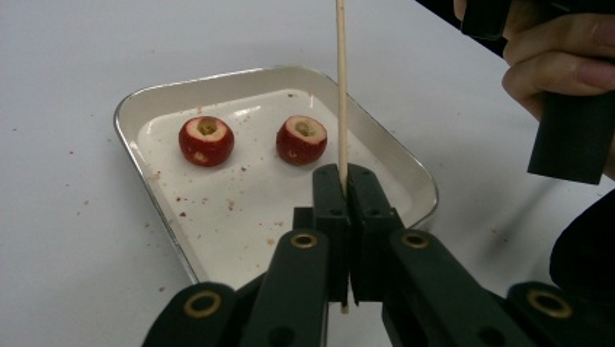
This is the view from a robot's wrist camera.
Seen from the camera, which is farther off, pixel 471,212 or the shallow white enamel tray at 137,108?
pixel 471,212
